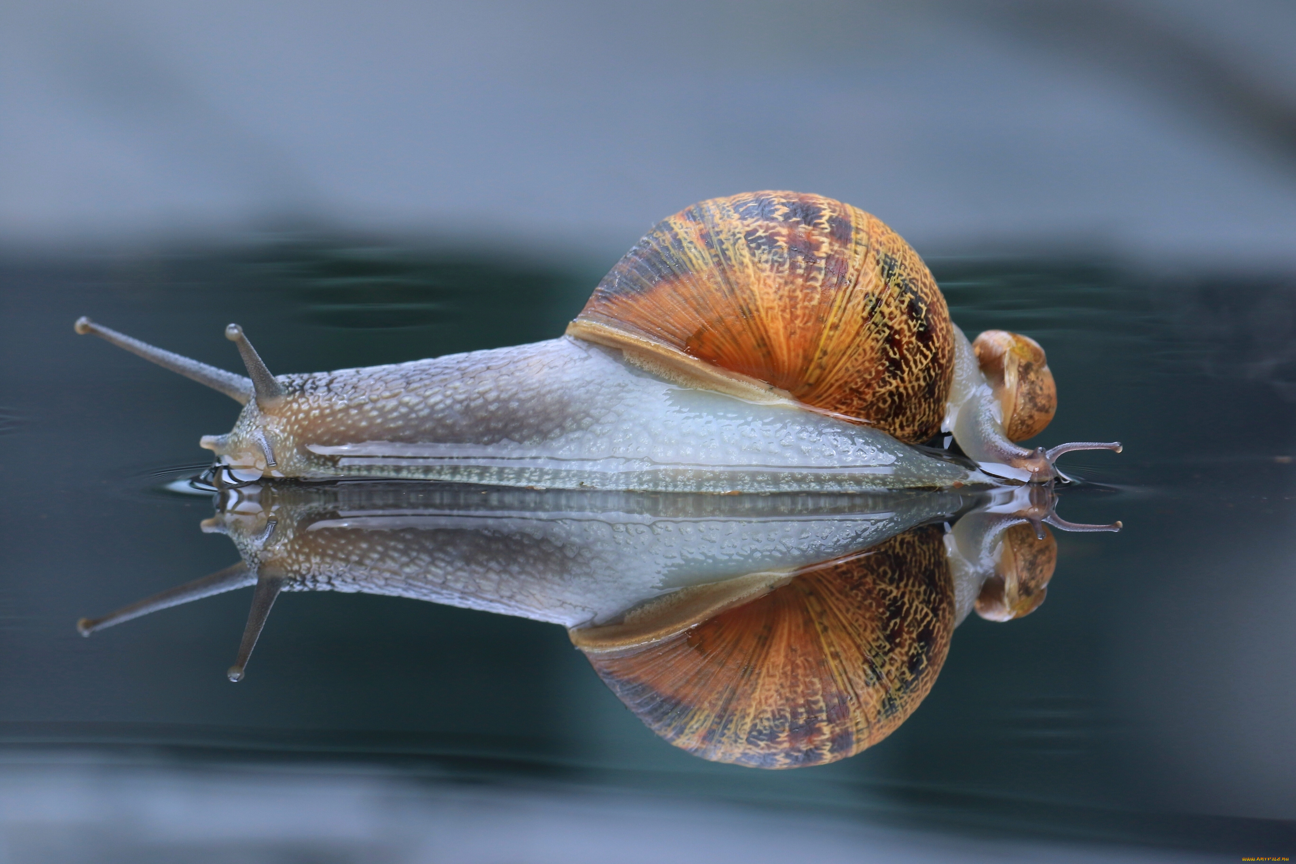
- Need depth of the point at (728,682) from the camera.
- 118 millimeters
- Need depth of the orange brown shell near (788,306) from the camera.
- 149 millimeters
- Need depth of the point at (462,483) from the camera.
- 153 millimeters
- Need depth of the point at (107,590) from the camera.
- 129 millimeters
